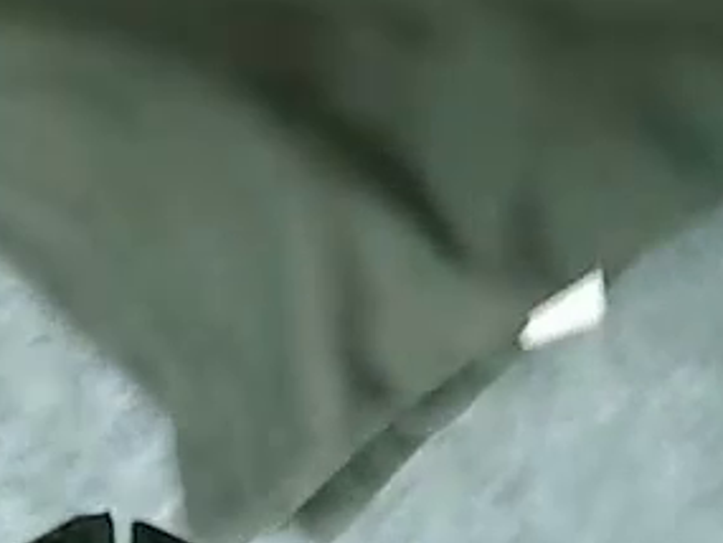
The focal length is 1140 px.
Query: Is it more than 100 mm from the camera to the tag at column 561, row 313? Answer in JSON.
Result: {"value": true}
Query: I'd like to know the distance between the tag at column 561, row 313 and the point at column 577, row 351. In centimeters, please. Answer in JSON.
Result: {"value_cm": 0.8}
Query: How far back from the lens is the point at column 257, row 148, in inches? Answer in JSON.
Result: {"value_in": 8.3}
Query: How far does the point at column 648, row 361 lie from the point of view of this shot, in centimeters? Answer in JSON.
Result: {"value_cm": 22.2}
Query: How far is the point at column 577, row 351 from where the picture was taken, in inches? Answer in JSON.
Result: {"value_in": 8.7}
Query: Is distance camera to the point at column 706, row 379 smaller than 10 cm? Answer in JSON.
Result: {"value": false}
